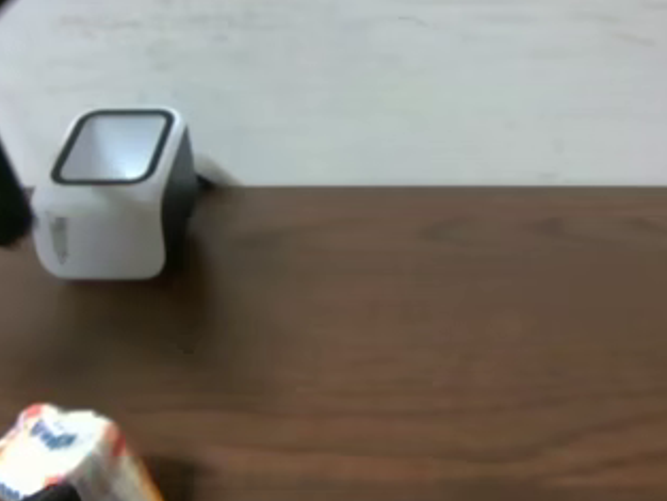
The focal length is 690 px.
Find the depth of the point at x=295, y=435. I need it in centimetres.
34.0 centimetres

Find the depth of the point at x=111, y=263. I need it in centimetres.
48.2 centimetres

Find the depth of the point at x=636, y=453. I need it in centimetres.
30.6 centimetres

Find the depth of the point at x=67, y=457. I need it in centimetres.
25.3 centimetres

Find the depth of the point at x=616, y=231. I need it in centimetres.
50.1 centimetres

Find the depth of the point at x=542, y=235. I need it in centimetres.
50.3 centimetres

